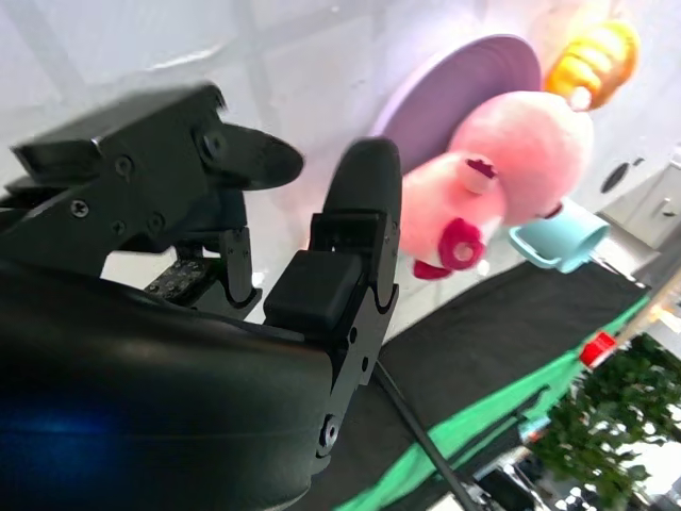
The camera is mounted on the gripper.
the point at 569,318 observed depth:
103 cm
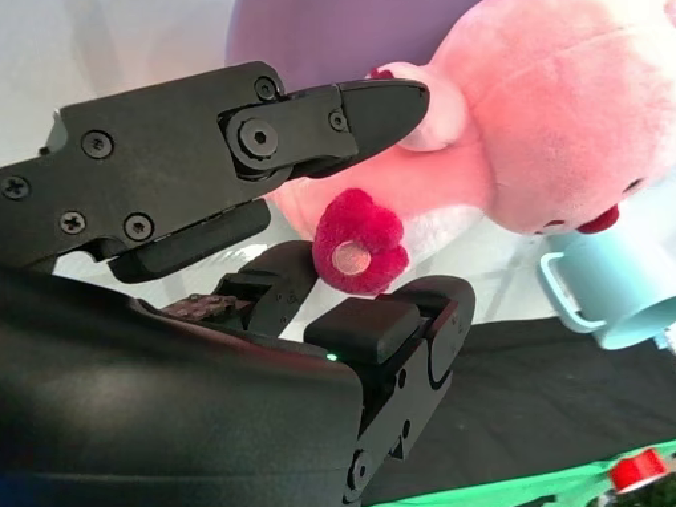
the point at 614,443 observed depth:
85 cm
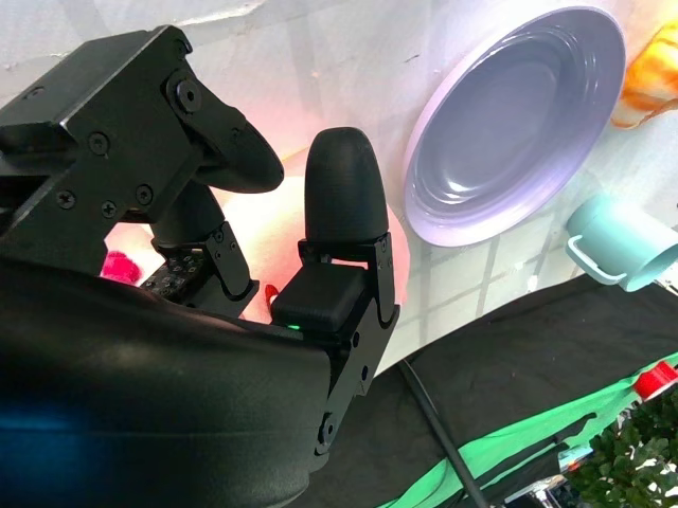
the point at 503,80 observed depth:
29 cm
